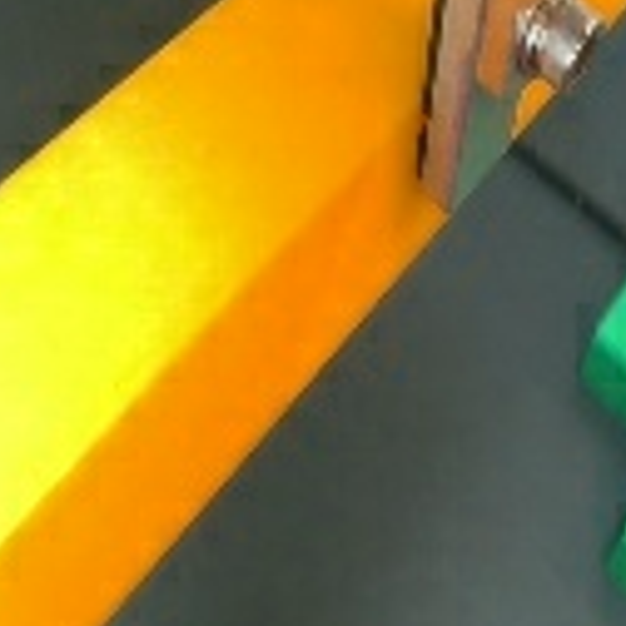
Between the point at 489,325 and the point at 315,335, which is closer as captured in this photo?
the point at 315,335

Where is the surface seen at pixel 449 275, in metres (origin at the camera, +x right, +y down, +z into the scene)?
(0.073, -0.015, 0.418)

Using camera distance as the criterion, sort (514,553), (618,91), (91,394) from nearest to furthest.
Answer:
(91,394), (514,553), (618,91)

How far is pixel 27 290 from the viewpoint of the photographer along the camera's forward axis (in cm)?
12.1

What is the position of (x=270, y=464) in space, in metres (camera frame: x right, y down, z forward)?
(-0.020, 0.053, 0.373)

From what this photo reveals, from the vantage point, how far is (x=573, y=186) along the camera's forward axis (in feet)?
1.431

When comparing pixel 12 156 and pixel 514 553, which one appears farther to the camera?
pixel 514 553

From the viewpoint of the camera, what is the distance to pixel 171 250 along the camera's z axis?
12.5cm

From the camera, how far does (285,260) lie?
0.128 m

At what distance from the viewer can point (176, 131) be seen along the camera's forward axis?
135mm

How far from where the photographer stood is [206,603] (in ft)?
1.136

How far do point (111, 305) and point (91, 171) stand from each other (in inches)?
0.84

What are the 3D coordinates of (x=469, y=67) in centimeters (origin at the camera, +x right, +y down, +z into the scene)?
(2.5, -3.0, 12.4)

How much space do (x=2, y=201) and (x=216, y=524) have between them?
249mm

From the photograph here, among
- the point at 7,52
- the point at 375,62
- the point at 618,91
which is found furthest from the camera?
the point at 618,91

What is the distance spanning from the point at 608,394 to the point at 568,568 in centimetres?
6.9

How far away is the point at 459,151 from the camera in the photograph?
5.37 inches

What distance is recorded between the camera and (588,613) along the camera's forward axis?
1.120ft

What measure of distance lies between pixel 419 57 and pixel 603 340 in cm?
25.5

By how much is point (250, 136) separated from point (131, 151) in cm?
2.1

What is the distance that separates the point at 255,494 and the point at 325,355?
0.219 metres

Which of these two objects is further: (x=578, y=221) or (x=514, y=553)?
(x=578, y=221)

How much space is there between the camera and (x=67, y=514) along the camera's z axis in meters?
0.114
